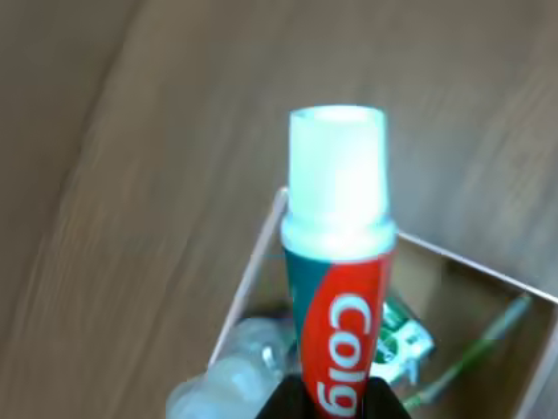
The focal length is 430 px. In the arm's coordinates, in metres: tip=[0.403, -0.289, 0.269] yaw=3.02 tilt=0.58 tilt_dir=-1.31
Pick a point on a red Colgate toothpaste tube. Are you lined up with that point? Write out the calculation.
Red Colgate toothpaste tube: at (338, 292)
Where the gripper would land: (333, 392)
Error right in the picture ≈ 0.008 m
Error up in the picture ≈ 0.023 m
Picture right, in the arm's axes = (cos(yaw), sin(yaw)) = (cos(3.02), sin(3.02)) = (-0.993, 0.121)
Picture up, in the arm's axes = (-sin(yaw), cos(yaw)) = (-0.121, -0.993)
Move = error right * picture right + error up * picture up = 0.008 * (-0.993, 0.121) + 0.023 * (-0.121, -0.993) = (-0.011, -0.022) m
New position = tip + move = (0.403, -0.289) + (-0.011, -0.022) = (0.392, -0.311) m
Distance to move = sqrt((-0.011)^2 + (-0.022)^2) = 0.025 m
Lined up (within 0.02 m)? 0.025 >= 0.02, so no
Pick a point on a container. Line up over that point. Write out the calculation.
Container: at (545, 348)
Where the gripper would land: (333, 392)
Error right in the picture ≈ 0.103 m
Error up in the picture ≈ -0.032 m (as if seen from straight overhead; perspective puts the point's pixel above the landing spot)
Picture right, in the arm's axes = (cos(yaw), sin(yaw)) = (cos(3.02), sin(3.02)) = (-0.993, 0.121)
Picture up, in the arm's axes = (-sin(yaw), cos(yaw)) = (-0.121, -0.993)
Move = error right * picture right + error up * picture up = 0.103 * (-0.993, 0.121) + (-0.032) * (-0.121, -0.993) = (-0.098, 0.044) m
New position = tip + move = (0.403, -0.289) + (-0.098, 0.044) = (0.305, -0.245) m
Distance to move = sqrt((-0.098)^2 + 0.044^2) = 0.107 m
Already lined up (within 0.02 m)? 0.107 >= 0.02, so no
